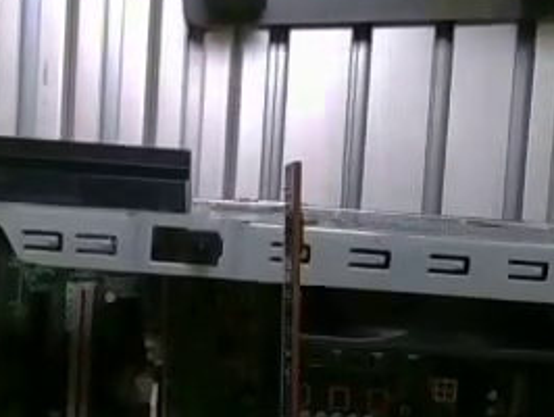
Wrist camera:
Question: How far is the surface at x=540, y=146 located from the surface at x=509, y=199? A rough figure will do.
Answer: Estimated: 3 centimeters.

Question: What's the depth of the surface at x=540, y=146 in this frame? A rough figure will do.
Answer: 40 centimeters or so.

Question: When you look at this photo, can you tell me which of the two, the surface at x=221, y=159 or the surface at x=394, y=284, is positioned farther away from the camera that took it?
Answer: My answer is the surface at x=221, y=159.

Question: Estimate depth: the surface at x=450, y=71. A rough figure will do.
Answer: The surface at x=450, y=71 sits about 40 centimeters away.

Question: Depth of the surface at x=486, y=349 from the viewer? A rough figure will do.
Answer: Somewhere near 25 centimeters.

